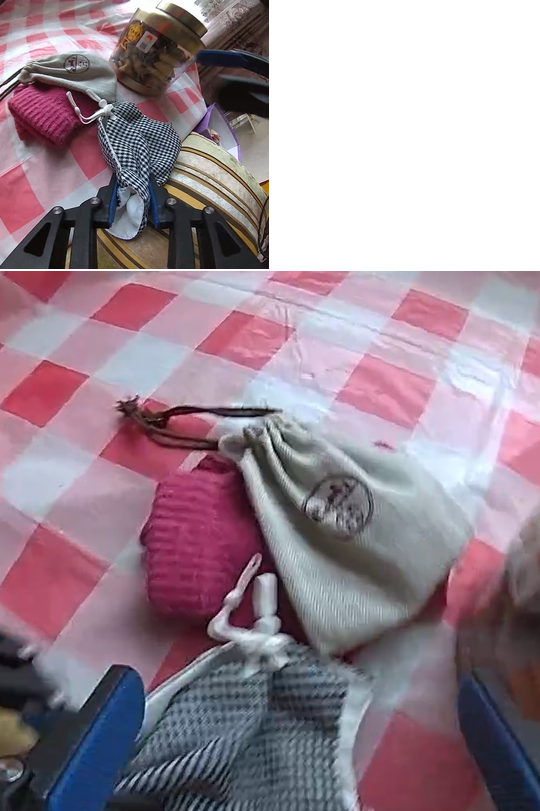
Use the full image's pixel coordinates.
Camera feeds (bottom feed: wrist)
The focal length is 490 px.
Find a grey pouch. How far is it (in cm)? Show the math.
Position in the image: (351, 539)
Opposite edges: (316, 425), (408, 624)
Size in pixels = √((408 - 316)² + (624 - 425)²) = 219 px
Real size ≈ 11.1 cm
Depth = focal length · real size / size in pixels = 490 · 11.1 / 219 = 24.8 cm
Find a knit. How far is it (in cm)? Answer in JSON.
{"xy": [200, 546], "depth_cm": 22.9}
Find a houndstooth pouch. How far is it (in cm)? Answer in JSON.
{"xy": [248, 777], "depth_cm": 19.2}
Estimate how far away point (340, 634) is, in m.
0.218
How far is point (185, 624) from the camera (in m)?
0.242
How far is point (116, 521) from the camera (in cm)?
26.8
